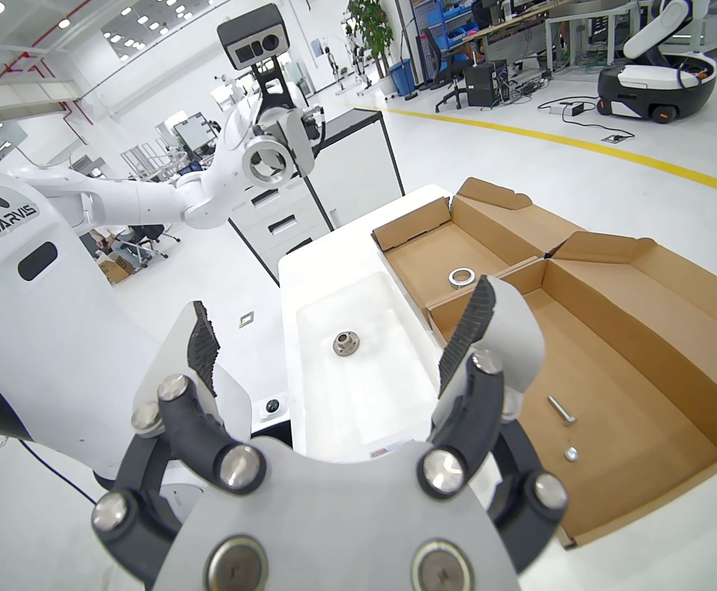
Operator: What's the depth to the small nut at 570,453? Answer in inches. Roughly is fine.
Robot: Close to 12 in.
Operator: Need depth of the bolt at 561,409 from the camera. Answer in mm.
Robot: The depth is 327 mm.
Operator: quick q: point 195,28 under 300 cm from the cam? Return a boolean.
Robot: False
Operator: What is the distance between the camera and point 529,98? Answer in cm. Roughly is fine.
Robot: I'd estimate 276 cm.
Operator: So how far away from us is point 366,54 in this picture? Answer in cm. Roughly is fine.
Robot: That's 505 cm.
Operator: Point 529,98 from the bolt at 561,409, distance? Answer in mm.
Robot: Close to 3722 mm.
